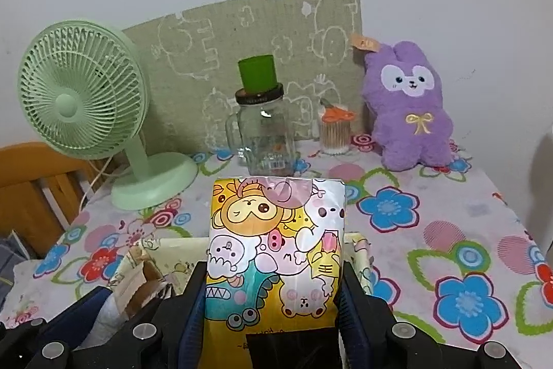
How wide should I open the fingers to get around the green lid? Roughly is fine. 2 inches
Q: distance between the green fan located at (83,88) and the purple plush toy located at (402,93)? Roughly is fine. 18 inches
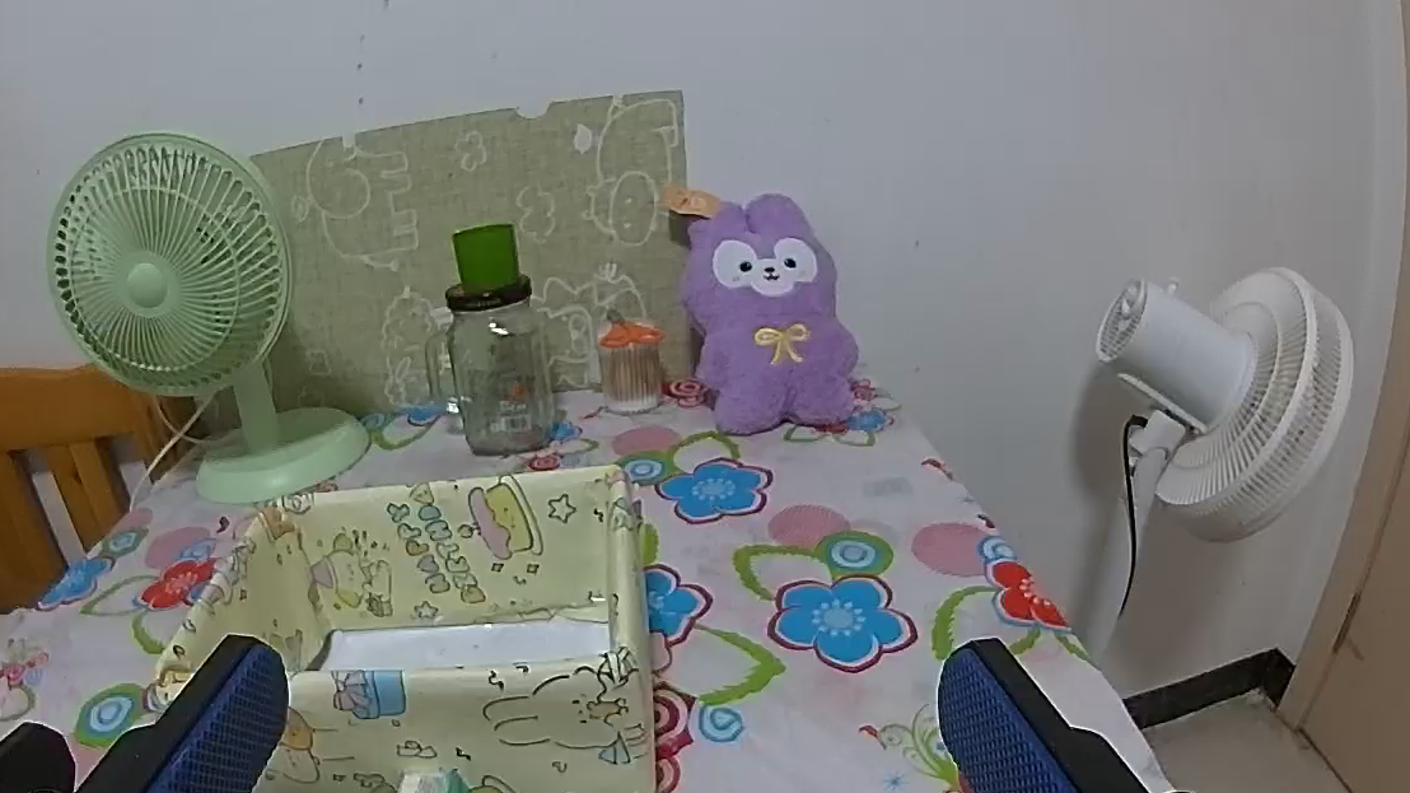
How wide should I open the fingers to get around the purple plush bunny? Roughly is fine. 5 inches
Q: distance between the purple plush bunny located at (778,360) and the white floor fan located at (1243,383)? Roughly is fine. 19 inches
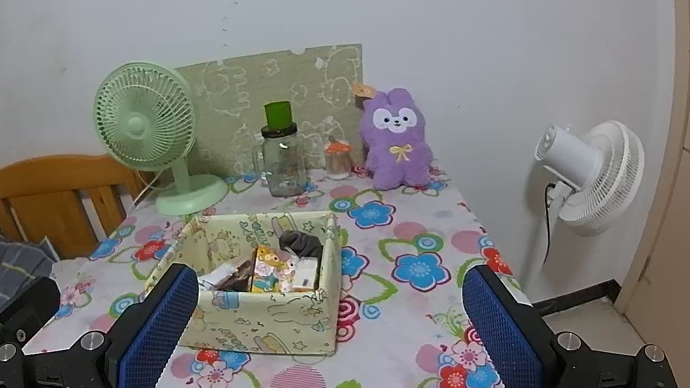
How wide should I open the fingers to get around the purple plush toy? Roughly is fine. 5 inches
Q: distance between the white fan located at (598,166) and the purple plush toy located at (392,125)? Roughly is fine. 19 inches
